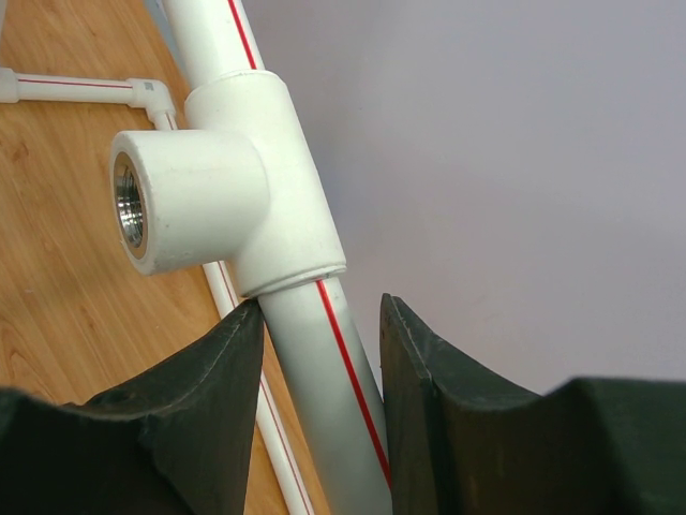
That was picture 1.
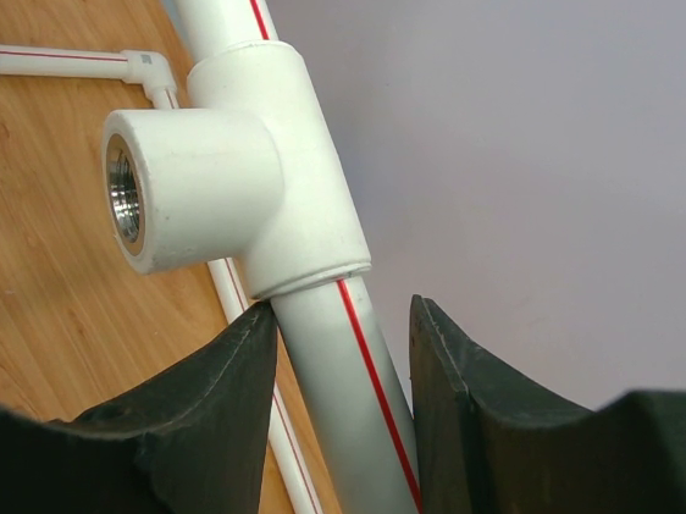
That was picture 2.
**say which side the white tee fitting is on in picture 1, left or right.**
left

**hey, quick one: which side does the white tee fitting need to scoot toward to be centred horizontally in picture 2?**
right

